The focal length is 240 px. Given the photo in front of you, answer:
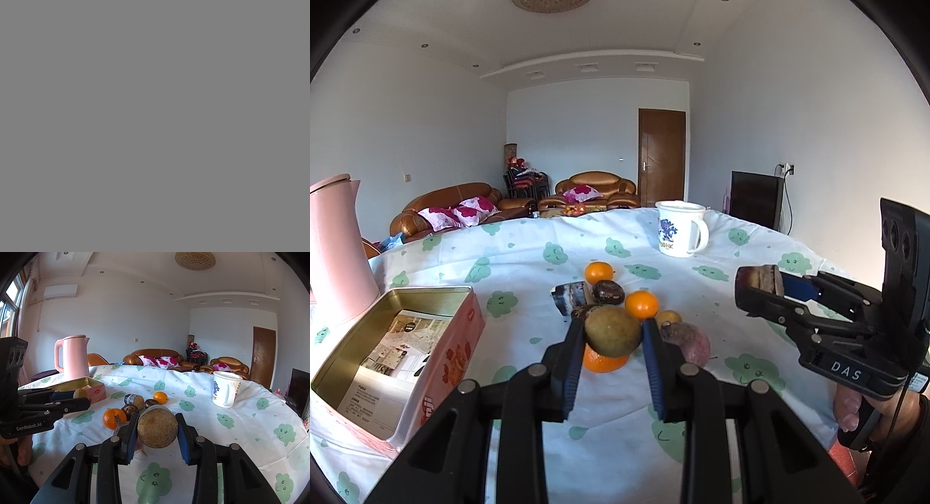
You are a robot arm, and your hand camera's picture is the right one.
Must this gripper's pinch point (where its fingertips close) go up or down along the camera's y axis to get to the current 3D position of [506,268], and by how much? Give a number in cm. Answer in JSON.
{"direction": "up", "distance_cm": 2.9}

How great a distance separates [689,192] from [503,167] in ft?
11.76

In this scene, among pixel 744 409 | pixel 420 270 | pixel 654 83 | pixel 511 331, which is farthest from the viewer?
pixel 654 83

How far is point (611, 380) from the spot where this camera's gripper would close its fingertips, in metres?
0.08

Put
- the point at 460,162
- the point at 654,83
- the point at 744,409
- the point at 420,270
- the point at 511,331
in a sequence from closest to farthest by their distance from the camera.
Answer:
the point at 744,409
the point at 511,331
the point at 420,270
the point at 460,162
the point at 654,83

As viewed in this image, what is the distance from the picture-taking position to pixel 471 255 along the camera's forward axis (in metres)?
0.38

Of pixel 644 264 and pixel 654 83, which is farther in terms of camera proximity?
pixel 654 83

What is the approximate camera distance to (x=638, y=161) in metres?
4.04

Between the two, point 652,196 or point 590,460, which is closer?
point 590,460

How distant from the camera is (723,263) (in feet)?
1.34

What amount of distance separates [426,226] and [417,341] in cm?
235.6

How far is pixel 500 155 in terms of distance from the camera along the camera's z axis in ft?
12.42

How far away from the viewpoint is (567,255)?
437 mm

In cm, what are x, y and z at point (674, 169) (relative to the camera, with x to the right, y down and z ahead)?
(114.0, -178.6, 407.6)

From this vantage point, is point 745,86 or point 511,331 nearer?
point 511,331

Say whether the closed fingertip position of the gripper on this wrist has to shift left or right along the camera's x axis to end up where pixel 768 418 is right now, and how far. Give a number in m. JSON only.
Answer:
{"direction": "right", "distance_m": 0.047}

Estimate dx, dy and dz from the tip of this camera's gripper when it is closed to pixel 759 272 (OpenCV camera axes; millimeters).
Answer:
(108, -30, 21)

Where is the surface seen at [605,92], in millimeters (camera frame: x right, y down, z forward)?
(-147, -3200, 3542)

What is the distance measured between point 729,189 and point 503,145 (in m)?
4.05

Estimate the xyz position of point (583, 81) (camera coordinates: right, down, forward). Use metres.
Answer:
(-0.574, -3.455, 3.464)

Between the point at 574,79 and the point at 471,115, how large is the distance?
6.658ft

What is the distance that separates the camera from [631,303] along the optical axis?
0.25 meters

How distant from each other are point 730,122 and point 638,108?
7.253ft

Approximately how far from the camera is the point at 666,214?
41.9cm

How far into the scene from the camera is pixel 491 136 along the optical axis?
11.108 feet

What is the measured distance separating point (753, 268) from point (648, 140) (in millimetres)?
4413

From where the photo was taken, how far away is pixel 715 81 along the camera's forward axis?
2.20 metres
